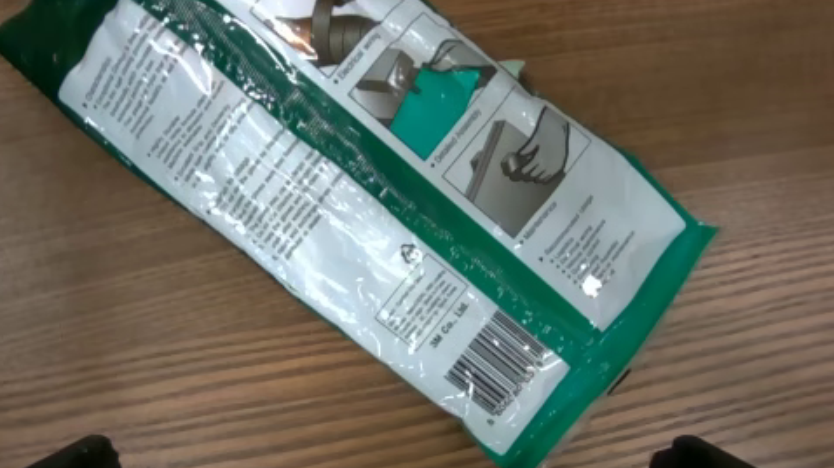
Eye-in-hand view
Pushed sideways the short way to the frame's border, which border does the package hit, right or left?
Left.
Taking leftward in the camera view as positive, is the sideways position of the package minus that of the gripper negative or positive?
Positive.
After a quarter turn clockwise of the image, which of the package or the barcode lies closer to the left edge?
The barcode.
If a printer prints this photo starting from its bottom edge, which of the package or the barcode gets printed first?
The barcode.
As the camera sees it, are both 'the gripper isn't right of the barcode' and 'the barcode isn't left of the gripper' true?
Yes.
